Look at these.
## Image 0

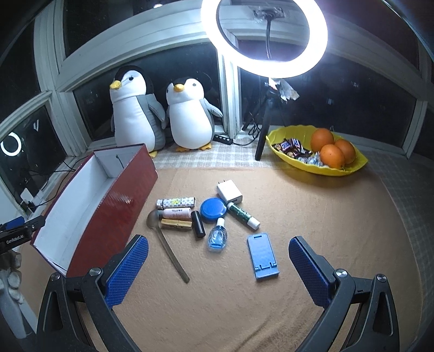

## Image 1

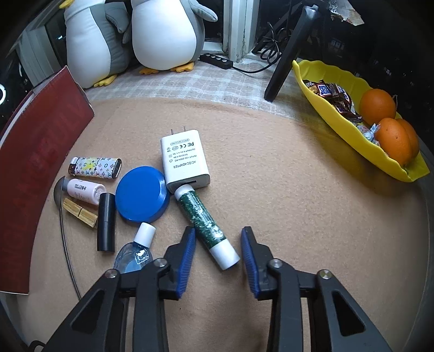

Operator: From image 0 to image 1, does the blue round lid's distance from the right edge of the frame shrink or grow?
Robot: grow
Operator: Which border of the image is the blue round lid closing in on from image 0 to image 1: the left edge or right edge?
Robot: left edge
